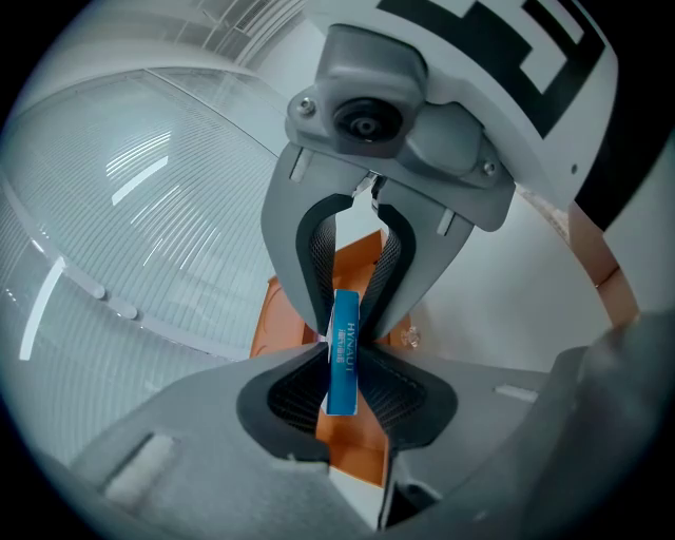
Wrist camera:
1. Camera distance of point (448, 225)?
approx. 7.3 cm
2. Measure point (467, 332) to point (216, 223), straight line.
approx. 66.8 cm
3. Need to know the nearer one: point (269, 155) or point (207, 156).
point (207, 156)
4. which of point (216, 223) and point (289, 168) does the camera see from farther away
point (216, 223)
5. Between point (467, 332) and point (265, 217), which is at greater depth?
point (467, 332)
6. Straight-line distance, point (207, 156) to point (289, 168)?
approx. 83.1 cm
